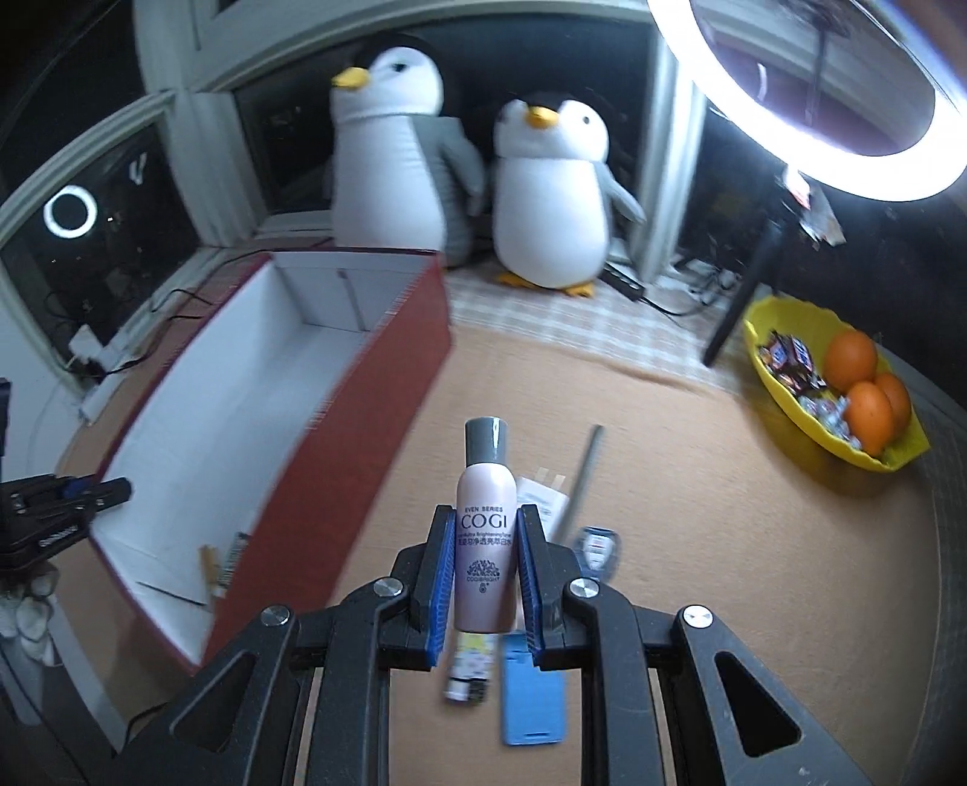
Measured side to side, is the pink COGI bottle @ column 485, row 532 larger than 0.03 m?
No.
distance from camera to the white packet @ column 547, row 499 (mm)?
231 mm.
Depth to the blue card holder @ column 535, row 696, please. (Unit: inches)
7.0 in.
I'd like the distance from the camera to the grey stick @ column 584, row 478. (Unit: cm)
26.2 cm.
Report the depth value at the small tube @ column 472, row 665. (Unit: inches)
7.3 in.
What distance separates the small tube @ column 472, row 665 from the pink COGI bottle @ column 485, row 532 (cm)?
13.6 cm.
